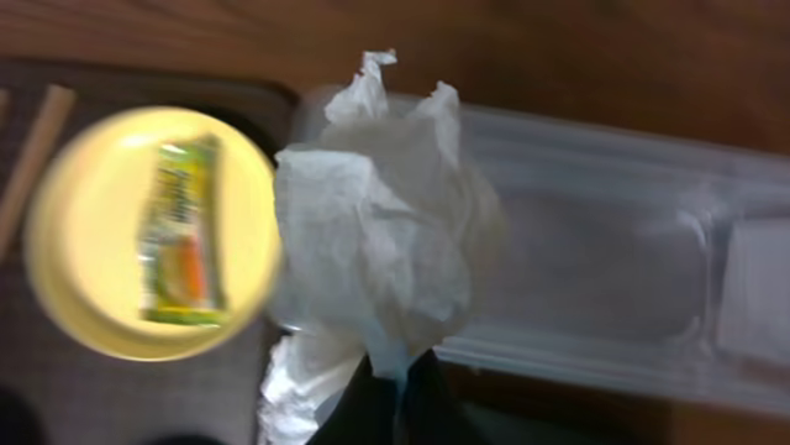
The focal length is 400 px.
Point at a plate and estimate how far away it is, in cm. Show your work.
Location: (96, 184)
Edge pixels: (153, 108), (153, 360)
Apparent span = 360 - 108 = 252 px
Physical span ~ 18.7 cm
Distance from the camera = focal length * physical span / apparent span = 400 * 18.7 / 252 = 29.7 cm
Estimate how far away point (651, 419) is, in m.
0.295
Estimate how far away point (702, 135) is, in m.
0.323
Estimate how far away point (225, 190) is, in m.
0.311
